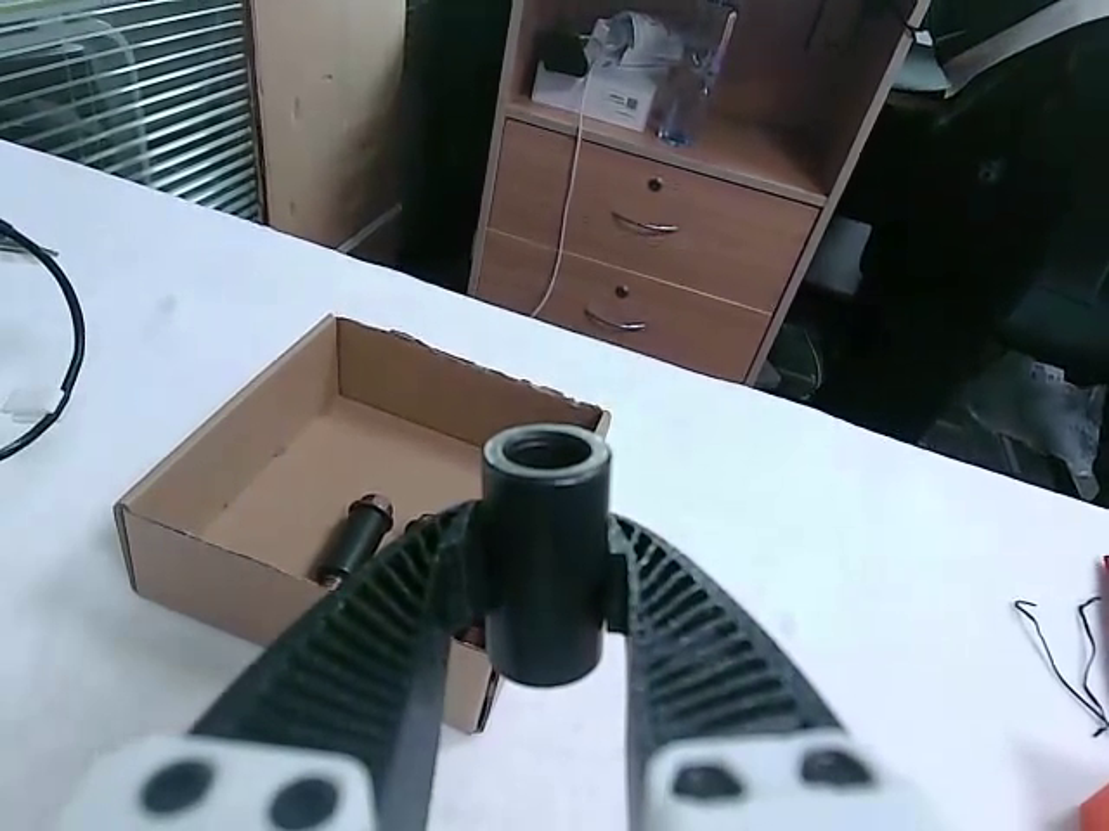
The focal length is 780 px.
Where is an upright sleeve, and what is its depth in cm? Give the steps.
Location: (546, 502)
Edges: (487, 554), (607, 554)
Size in pixels = 607 - 487 = 120 px
Physical size ≈ 2.1 cm
Depth = focal length × physical size / size in pixels = 780 × 2.1 / 120 = 13.7 cm
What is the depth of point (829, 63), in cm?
163.2
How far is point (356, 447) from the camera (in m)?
0.425
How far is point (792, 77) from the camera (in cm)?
166.9
